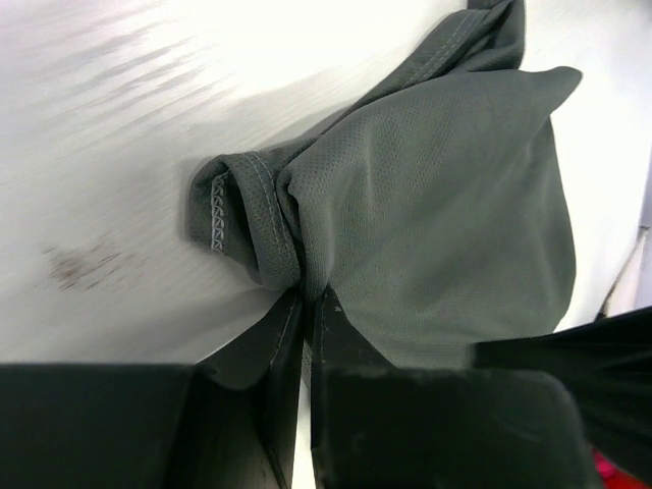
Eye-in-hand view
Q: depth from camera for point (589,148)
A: 34 centimeters
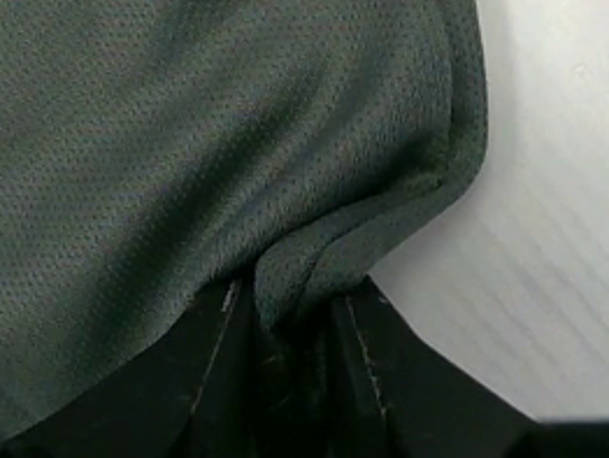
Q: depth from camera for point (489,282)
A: 15 centimeters
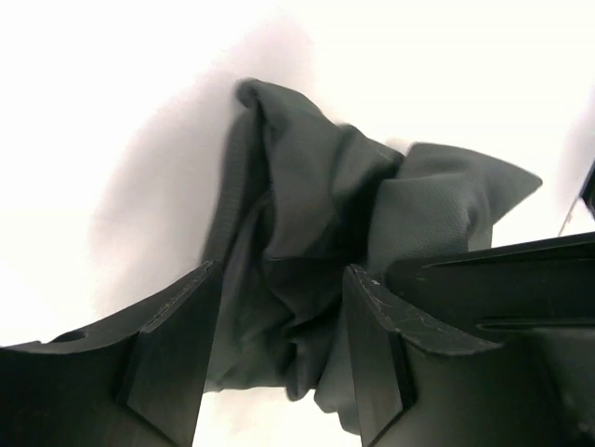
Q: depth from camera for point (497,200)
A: 18 centimeters
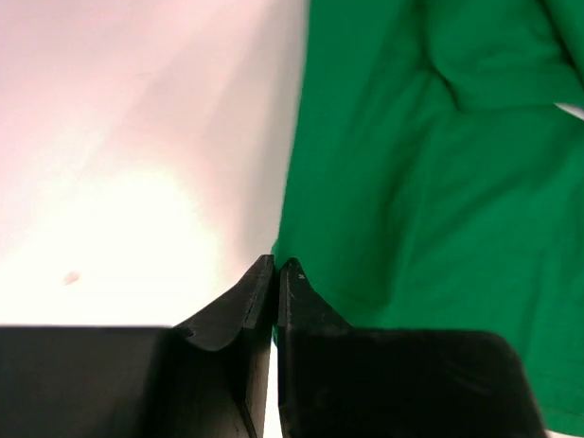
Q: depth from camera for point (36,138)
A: 24 centimeters
